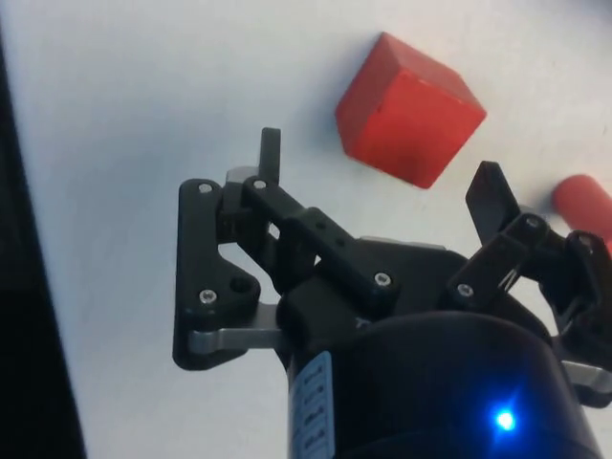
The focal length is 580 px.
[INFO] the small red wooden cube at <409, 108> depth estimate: 265 mm
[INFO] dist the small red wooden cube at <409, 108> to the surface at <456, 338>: 170 mm
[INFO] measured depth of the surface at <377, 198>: 355 mm
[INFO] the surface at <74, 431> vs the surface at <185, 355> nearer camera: The surface at <185, 355>
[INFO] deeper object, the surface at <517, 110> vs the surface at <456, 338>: The surface at <517, 110>
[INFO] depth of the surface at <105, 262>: 372 mm
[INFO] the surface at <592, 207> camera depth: 331 mm
